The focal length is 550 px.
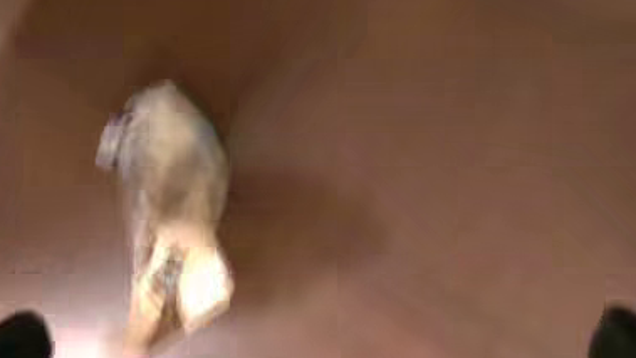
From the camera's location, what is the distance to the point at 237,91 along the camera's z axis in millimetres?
464

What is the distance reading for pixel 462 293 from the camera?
397 millimetres

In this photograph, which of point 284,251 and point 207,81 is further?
point 207,81

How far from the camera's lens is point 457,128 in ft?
1.333

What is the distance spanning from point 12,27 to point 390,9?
38.1cm

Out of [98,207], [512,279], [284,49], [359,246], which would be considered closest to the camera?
[512,279]

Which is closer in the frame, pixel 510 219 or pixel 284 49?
pixel 510 219

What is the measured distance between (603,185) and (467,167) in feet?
0.308

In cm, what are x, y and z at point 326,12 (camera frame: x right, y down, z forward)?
(0.7, -13.8, 44.6)

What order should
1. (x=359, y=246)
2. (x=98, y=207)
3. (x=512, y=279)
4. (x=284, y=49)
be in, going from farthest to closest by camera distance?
1. (x=98, y=207)
2. (x=284, y=49)
3. (x=359, y=246)
4. (x=512, y=279)

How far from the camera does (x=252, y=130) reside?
17.99 inches

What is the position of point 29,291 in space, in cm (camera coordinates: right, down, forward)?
(-26.2, 10.2, 51.0)

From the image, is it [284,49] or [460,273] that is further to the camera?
[284,49]

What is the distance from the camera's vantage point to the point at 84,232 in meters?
0.498

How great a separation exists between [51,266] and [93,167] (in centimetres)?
9.7

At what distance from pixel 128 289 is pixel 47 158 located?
150 mm

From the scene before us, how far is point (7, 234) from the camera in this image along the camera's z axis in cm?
52.3

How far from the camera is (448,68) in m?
0.412

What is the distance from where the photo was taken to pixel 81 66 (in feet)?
1.690

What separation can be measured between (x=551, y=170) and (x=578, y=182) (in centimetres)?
2.0

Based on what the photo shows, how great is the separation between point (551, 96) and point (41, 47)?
46.7 centimetres

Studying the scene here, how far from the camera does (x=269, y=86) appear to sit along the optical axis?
1.495 ft

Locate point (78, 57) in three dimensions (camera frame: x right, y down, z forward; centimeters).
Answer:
(-22.7, -11.5, 51.7)
